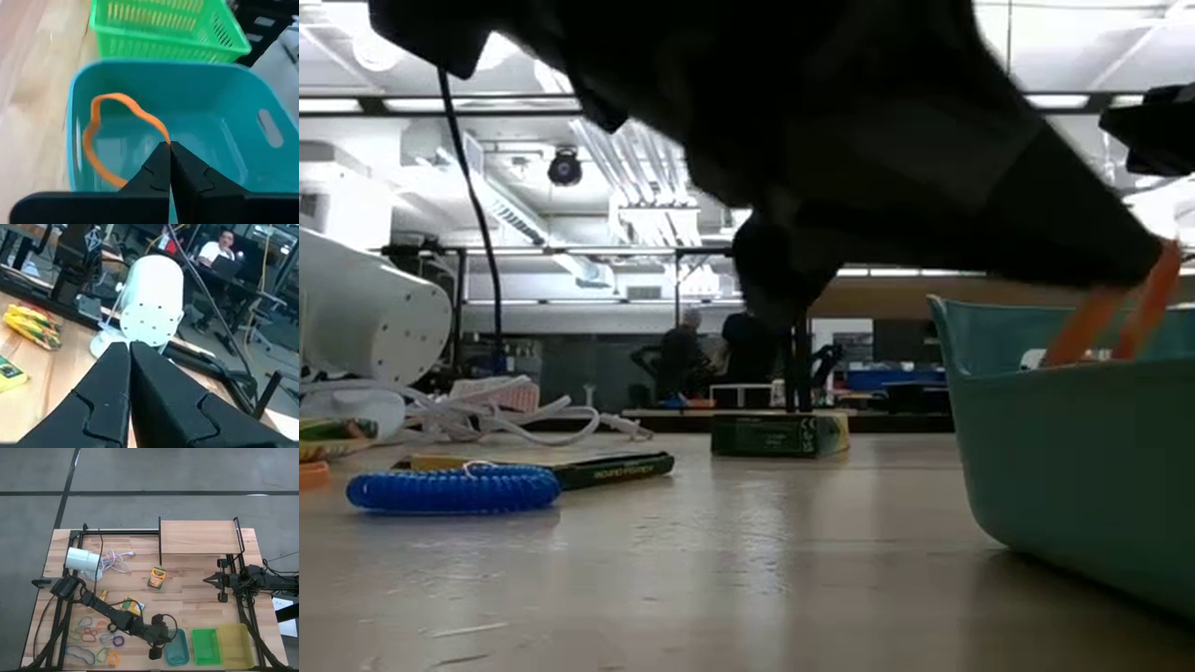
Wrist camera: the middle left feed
Distance (pixel x=1, y=299, pixel x=22, y=389) (millimetres): 292
Distance (pixel x=108, y=328, the lamp at pixel x=151, y=302) (millimetres): 110
Distance (pixel x=86, y=268, pixel x=241, y=304) (millimetres): 3706
Distance (pixel x=259, y=286, pixel x=265, y=289) (millimetres): 81
